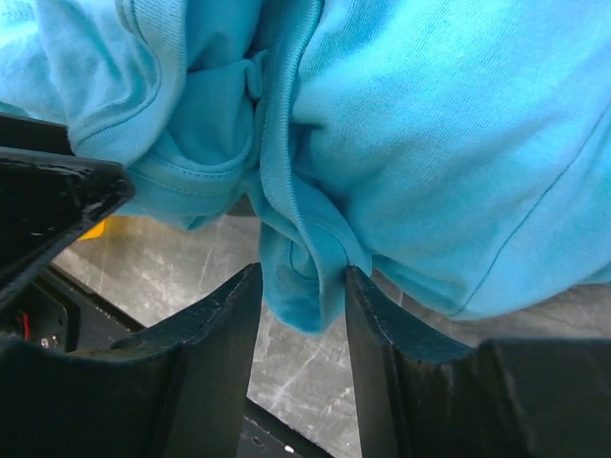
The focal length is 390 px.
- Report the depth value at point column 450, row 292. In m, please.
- 0.134m, roughly.
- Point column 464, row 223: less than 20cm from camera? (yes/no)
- yes
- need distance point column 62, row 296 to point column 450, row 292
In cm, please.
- It comes to 32.4cm.
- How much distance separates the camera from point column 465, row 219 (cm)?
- The depth is 11.4cm.
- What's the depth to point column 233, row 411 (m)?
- It's 0.103m away.
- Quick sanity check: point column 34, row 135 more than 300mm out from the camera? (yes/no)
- no
